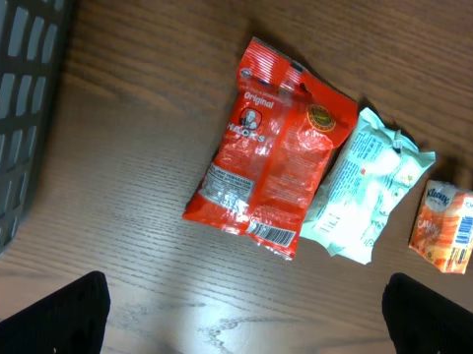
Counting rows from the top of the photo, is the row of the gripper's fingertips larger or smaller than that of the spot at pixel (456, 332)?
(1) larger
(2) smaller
2

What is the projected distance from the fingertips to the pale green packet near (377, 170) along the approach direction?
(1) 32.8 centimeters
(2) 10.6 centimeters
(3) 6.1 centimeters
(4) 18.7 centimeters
4

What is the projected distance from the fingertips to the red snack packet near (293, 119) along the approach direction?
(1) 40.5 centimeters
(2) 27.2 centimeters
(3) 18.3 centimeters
3

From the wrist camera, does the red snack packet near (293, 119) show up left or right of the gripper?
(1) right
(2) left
1

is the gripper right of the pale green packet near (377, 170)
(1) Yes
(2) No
2

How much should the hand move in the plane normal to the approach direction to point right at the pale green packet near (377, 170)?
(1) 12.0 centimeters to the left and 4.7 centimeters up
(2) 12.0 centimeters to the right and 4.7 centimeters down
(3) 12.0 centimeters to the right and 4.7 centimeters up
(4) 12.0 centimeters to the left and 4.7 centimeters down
2

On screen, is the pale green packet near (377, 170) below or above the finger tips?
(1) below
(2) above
2

